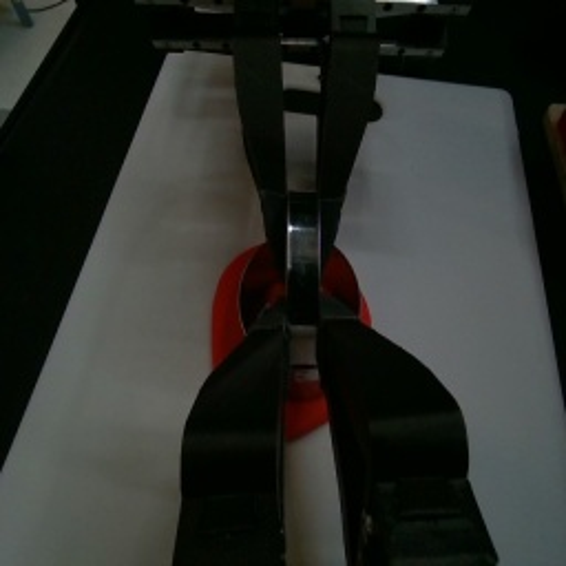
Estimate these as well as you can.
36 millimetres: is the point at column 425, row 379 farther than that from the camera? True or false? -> True
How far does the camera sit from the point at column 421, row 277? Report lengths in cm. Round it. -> Somewhere near 19 centimetres.
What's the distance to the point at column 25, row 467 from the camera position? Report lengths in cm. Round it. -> Approximately 17 centimetres.
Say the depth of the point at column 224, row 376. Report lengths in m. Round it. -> Somewhere near 0.09 metres.
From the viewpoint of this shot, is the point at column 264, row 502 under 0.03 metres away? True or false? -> False
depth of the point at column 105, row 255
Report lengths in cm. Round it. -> It's roughly 20 centimetres from the lens.
